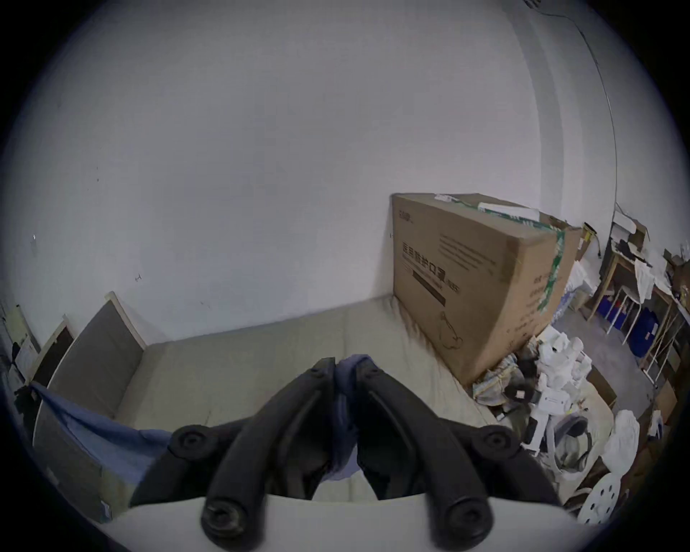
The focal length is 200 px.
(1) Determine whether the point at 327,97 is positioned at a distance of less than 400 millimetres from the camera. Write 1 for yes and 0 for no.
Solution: 0
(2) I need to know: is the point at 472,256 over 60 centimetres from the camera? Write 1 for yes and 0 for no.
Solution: 0
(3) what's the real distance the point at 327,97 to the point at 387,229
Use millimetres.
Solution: 614 millimetres
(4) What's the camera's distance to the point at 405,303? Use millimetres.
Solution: The point at 405,303 sits about 916 millimetres away.
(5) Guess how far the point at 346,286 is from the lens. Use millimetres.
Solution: 968 millimetres or so.
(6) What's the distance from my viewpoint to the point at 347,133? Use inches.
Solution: Its depth is about 25.9 inches.
